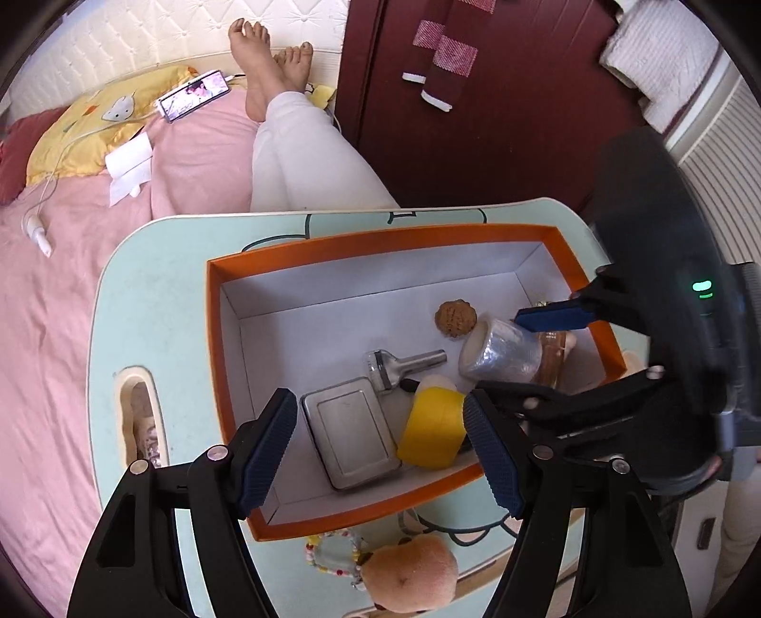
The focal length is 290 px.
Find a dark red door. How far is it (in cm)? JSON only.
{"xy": [475, 95], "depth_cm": 48.2}
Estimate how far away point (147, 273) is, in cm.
17.8
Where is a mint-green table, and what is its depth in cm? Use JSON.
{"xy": [157, 295], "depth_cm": 17.4}
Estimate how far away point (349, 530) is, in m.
0.138
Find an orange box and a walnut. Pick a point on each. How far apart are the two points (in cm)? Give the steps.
Orange box: at (228, 333), depth ≈ 13.9 cm
Walnut: at (456, 317), depth ≈ 18.9 cm
Offset across the image ≈ 13.0 cm
Depth offset = 18.9 − 13.9 = 5.0 cm
Total distance = √(offset across the image² + depth offset²) = √(13.0² + 5.0²) = 13.9 cm
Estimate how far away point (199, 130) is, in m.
0.395
